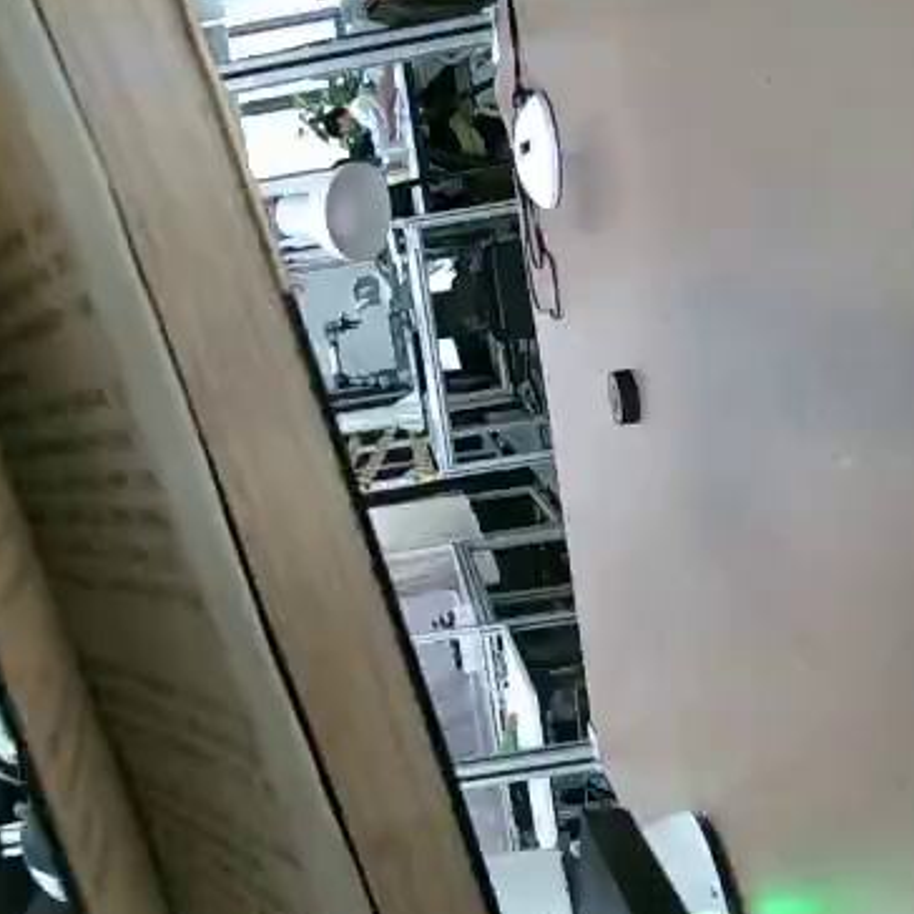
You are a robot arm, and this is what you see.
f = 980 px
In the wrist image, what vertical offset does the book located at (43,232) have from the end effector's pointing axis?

up 8.8 centimetres

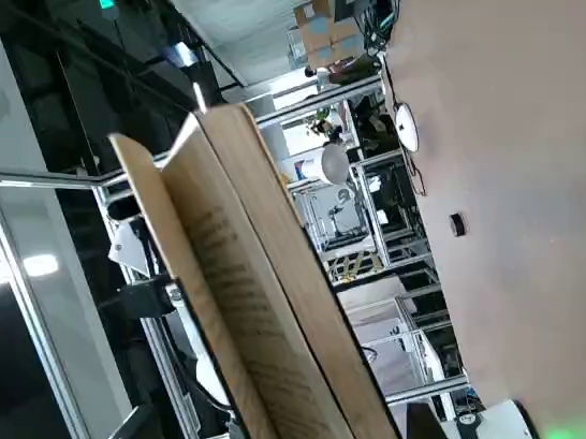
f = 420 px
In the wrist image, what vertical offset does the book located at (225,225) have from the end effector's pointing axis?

up 6.7 centimetres

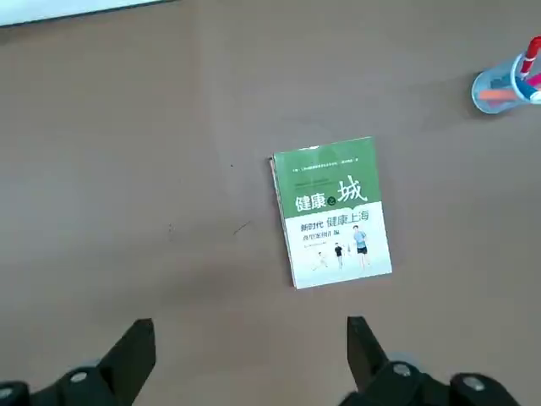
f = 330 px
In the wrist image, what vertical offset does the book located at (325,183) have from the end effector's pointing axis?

up 4.2 centimetres

